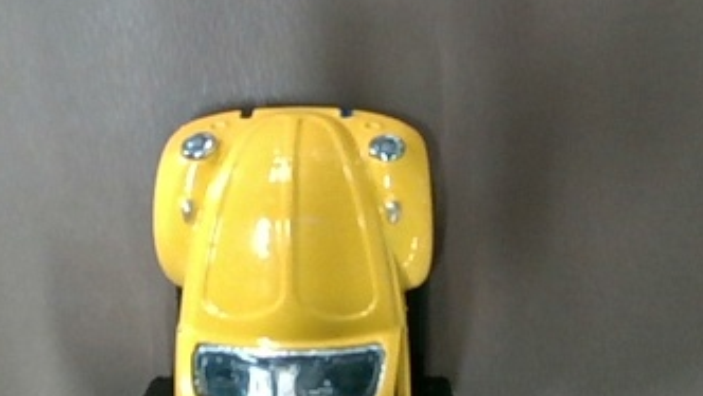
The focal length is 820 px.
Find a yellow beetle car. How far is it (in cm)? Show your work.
Position in the image: (293, 212)
Endpoints: (176, 358), (409, 358)
Apparent span = 409 - 176 = 233 px
Physical span ≈ 3.6 cm
Distance = focal length × physical span / apparent span = 820 × 3.6 / 233 = 12.7 cm
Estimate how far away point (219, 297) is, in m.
0.126
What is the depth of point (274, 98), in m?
0.148
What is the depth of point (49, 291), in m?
0.156
